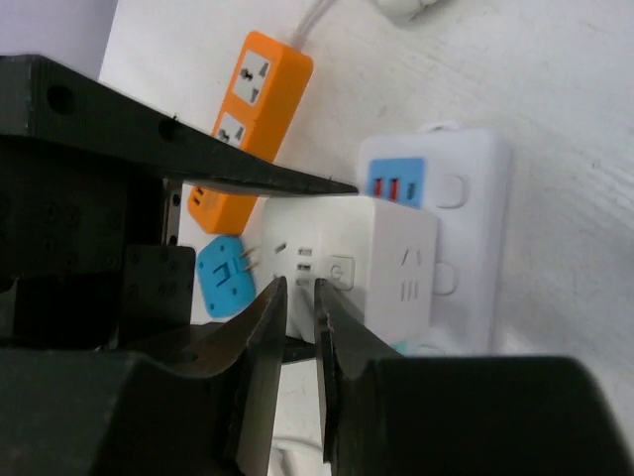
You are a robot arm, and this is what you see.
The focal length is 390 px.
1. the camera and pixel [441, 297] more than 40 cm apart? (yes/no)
no
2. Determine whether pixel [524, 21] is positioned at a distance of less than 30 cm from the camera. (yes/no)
yes
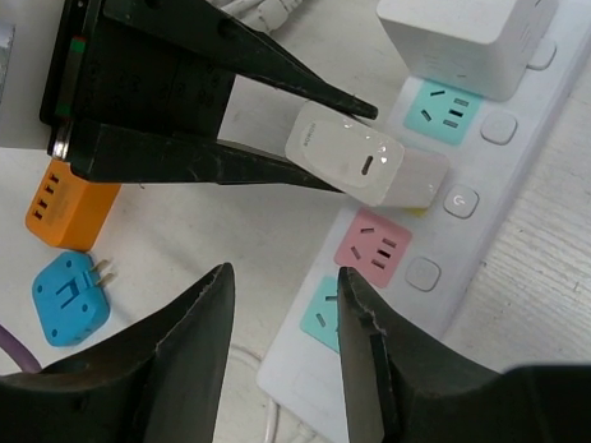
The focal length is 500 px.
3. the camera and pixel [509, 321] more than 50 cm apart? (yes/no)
no
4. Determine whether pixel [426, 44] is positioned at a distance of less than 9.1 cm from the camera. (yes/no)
no
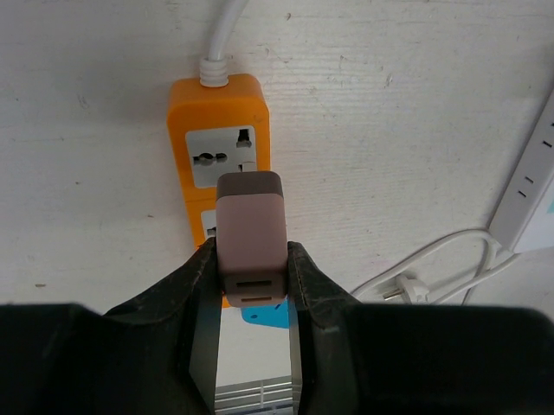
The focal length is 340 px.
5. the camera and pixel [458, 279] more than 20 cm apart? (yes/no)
yes
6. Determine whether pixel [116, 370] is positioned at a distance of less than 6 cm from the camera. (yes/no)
yes
